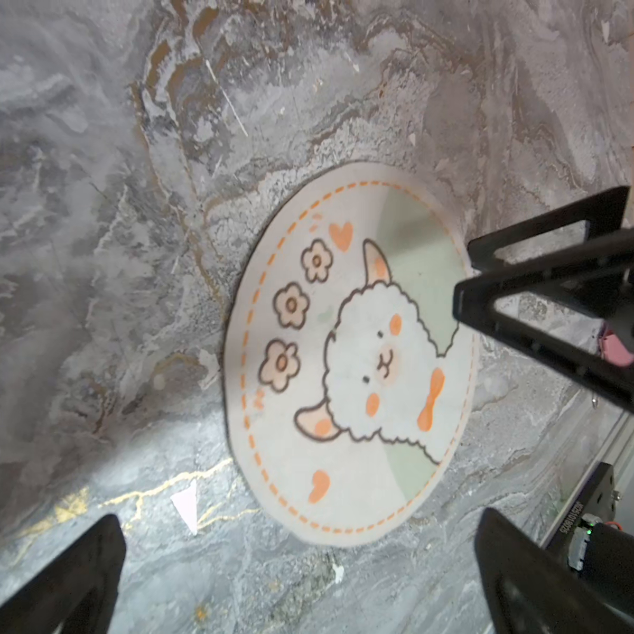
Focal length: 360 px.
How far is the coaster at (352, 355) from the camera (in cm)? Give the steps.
Physical size ≈ 17.6 cm
Edges: (345, 165), (356, 544)
Size in pixels = √((356 − 345)² + (544 − 165)²) = 379 px
Distance from the camera = focal length × physical size ÷ size in pixels = 360 × 17.6 ÷ 379 = 16.7 cm
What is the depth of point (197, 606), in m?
0.136
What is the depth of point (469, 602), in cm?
25.1
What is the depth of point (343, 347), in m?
0.170
